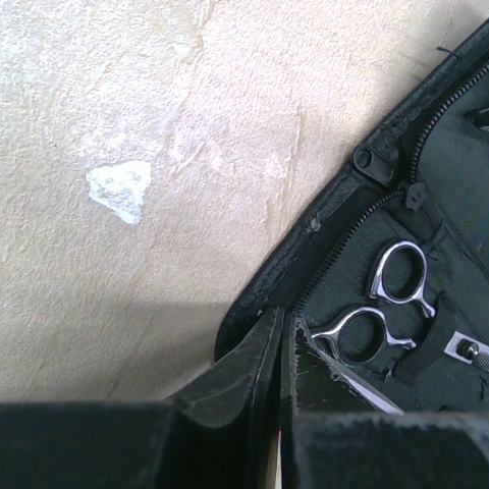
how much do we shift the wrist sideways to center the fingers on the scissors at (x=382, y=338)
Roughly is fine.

0.04m to the right

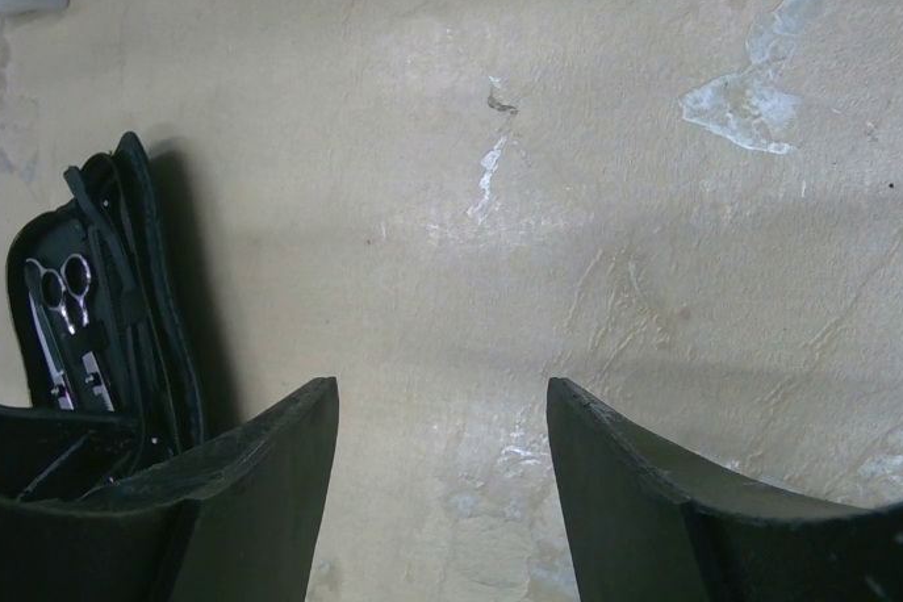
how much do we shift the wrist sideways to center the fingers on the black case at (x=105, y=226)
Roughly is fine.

0.16m to the left

